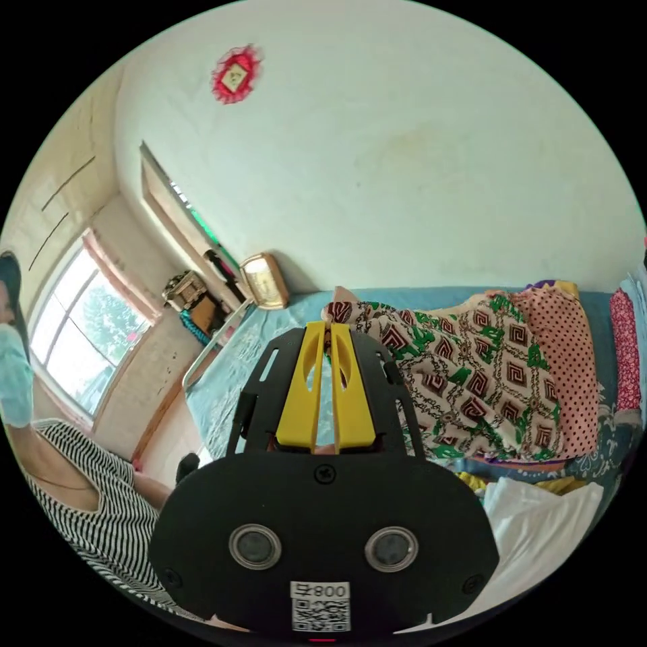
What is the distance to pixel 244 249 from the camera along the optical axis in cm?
129.8

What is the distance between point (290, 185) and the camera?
0.690m

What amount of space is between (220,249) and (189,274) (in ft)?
4.682

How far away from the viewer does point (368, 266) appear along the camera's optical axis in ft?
2.804

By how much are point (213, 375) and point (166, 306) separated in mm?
2384

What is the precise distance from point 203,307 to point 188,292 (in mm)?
341

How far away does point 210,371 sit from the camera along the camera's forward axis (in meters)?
1.308

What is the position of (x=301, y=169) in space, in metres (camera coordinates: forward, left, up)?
(0.603, 0.087, 0.655)

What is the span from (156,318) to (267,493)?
3.981 meters

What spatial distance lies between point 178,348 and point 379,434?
4.003 metres

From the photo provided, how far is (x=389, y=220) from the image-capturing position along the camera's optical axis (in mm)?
621

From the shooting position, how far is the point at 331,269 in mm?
1004

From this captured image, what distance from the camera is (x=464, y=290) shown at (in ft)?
2.062

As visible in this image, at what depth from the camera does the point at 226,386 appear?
1083mm

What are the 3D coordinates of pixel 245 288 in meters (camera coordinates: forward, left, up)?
(1.648, 0.718, 0.391)

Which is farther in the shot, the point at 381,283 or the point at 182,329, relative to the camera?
the point at 182,329

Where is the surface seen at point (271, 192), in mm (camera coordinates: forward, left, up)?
(764, 250, 677)

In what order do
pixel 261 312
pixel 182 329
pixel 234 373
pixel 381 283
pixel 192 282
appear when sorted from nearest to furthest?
pixel 381 283, pixel 234 373, pixel 261 312, pixel 192 282, pixel 182 329

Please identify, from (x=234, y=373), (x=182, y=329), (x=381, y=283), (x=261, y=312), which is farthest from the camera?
(x=182, y=329)

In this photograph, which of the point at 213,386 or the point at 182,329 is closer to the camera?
the point at 213,386

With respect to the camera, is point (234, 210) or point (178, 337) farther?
point (178, 337)

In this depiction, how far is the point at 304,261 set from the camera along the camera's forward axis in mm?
1077

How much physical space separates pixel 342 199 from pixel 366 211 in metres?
0.110
